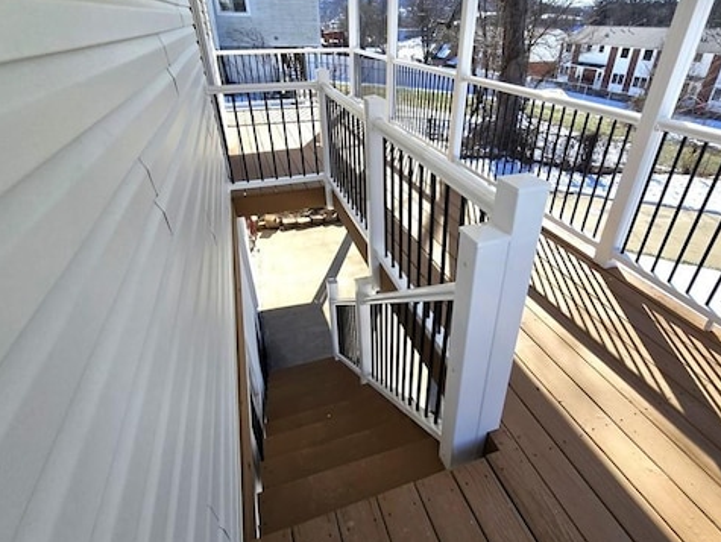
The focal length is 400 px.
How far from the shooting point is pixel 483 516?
4.81ft

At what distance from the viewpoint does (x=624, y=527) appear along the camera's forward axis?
1.36 meters

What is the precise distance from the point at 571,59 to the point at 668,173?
3976 mm

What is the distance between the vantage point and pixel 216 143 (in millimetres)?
3739

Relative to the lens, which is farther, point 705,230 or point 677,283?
point 705,230

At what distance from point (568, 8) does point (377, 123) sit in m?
5.68

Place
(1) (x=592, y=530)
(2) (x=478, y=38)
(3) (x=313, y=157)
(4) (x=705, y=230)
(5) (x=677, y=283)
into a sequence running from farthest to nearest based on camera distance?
(2) (x=478, y=38) > (3) (x=313, y=157) > (4) (x=705, y=230) > (5) (x=677, y=283) > (1) (x=592, y=530)

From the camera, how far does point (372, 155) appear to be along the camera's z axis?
2233 mm

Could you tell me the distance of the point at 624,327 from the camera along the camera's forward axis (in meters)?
2.18

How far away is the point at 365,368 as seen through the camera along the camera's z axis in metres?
3.24

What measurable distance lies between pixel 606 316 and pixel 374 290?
141cm

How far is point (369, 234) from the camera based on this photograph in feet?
8.96

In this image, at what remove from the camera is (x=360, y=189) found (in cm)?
328

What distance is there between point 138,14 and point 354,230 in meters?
2.49

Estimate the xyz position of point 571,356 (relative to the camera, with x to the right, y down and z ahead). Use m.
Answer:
(1.12, 0.45, 2.07)

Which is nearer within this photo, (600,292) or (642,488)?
(642,488)

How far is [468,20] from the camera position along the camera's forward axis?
3901 mm

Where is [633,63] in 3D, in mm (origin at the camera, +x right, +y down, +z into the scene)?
(2290, -1737, 3228)

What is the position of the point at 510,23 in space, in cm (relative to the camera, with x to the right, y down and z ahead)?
(242, -395, 629)

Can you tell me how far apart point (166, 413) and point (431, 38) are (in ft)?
25.4

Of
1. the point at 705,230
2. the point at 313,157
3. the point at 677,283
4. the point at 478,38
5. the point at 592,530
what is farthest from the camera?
the point at 478,38

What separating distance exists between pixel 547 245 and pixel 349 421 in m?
1.99
